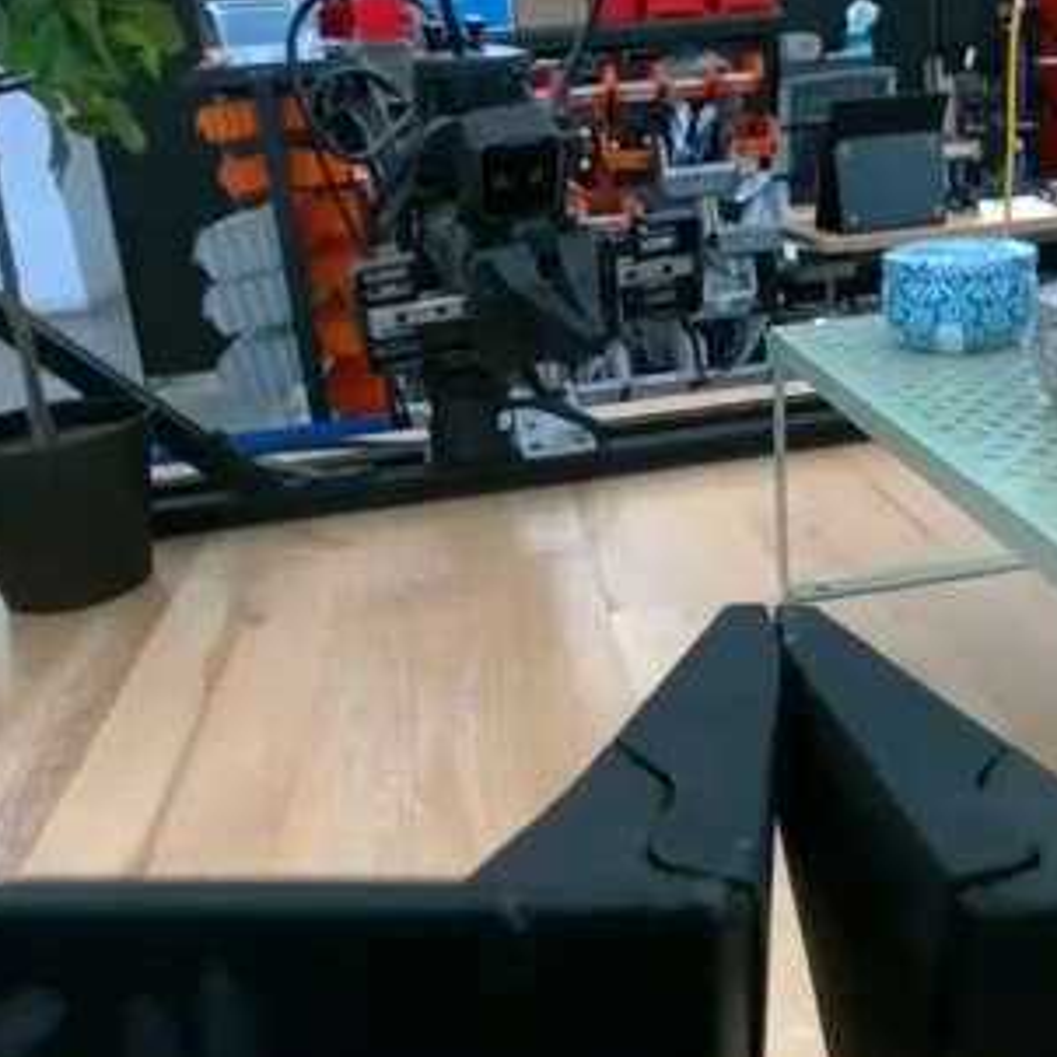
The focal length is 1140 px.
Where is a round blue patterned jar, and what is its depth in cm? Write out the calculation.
Location: (953, 278)
Endpoints: (959, 243), (959, 351)
Size in pixels = 351 − 243 = 108 px
True size ≈ 4.2 cm
Distance = focal length × true size / size in pixels = 1140 × 4.2 / 108 = 44.3 cm
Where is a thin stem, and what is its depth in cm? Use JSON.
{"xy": [29, 355], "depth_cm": 65.4}
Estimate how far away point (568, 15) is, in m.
1.339
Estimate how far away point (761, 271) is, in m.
2.488
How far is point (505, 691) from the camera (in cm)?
50.2
